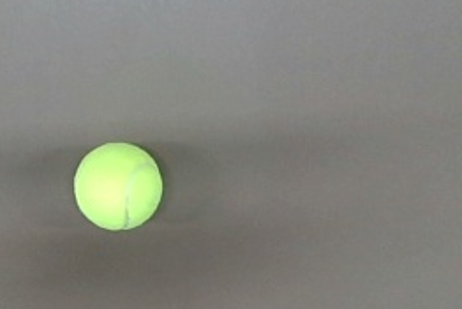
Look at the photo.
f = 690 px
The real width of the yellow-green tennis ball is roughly 6 centimetres.
